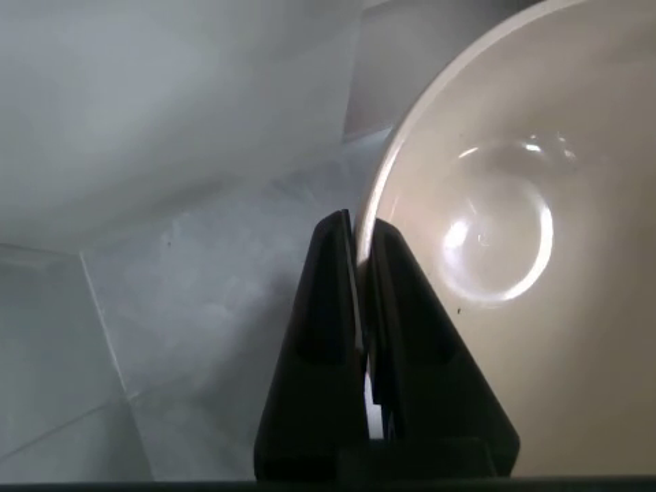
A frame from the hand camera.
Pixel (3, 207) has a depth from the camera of 0.372 metres.
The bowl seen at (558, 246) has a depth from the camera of 0.170 metres.
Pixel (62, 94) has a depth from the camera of 0.261 metres.
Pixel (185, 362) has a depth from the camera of 0.677 metres.
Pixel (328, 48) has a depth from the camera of 0.334 metres.
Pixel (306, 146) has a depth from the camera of 0.532 metres.
